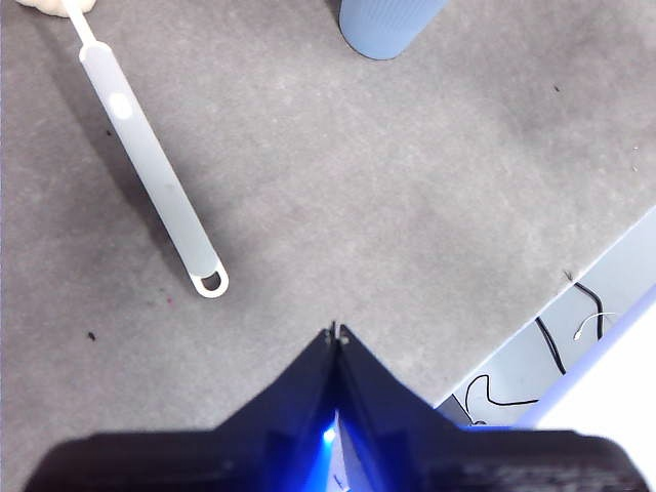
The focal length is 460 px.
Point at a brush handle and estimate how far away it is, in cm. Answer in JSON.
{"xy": [141, 146], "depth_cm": 27.0}
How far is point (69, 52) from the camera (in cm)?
29.3
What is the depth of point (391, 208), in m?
0.324
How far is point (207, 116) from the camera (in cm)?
30.6
